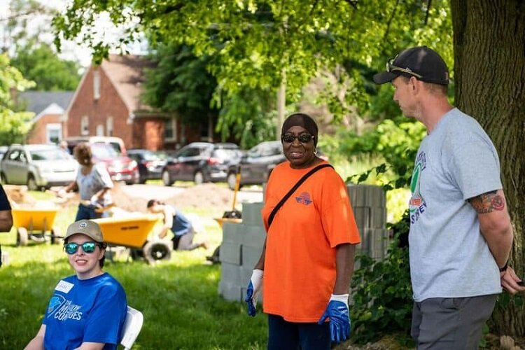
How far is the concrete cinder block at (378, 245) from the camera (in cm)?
831.2
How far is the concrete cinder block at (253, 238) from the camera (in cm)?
894.5
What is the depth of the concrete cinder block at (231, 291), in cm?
952.3
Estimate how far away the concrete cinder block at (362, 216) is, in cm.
824.2
